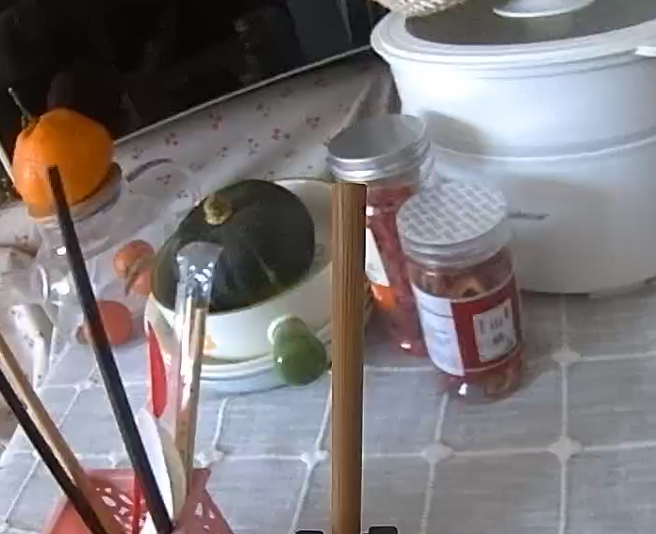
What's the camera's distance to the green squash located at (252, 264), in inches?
17.1 in.

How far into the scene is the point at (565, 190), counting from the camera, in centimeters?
39.1 cm.

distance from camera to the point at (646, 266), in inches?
16.5 in.

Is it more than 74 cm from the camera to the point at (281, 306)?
Nope.

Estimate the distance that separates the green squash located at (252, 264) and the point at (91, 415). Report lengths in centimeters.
18.1 cm.

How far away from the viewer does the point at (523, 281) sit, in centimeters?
44.4 cm.

